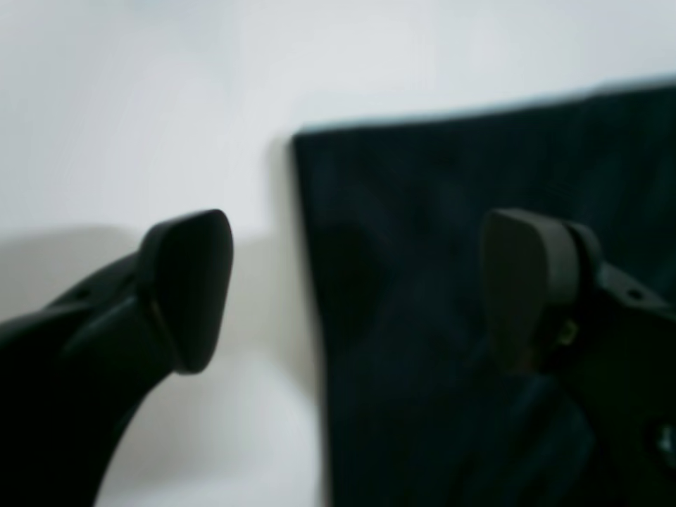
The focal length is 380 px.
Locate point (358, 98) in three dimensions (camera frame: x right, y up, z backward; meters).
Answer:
(0.008, 0.059, -0.147)

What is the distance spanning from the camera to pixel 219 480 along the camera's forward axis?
5.82 inches

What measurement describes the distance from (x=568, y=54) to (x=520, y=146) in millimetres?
40

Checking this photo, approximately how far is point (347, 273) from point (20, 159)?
12.5cm

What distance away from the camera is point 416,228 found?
0.15 m

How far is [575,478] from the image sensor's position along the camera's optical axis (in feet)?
0.49

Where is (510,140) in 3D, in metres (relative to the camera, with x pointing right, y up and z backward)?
(0.071, 0.046, -0.152)

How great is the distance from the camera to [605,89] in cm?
14.9

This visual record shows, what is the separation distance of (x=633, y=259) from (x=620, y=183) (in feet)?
0.12

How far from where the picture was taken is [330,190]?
148 millimetres

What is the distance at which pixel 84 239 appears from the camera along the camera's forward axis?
146 mm

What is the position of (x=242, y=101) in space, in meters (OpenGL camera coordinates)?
(-0.035, 0.057, -0.146)

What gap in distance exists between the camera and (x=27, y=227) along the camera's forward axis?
14.6cm

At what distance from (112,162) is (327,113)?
81 mm

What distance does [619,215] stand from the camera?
0.16 meters

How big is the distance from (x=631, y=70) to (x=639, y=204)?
0.06 m

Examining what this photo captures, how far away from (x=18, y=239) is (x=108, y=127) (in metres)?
0.05

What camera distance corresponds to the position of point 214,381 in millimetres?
148
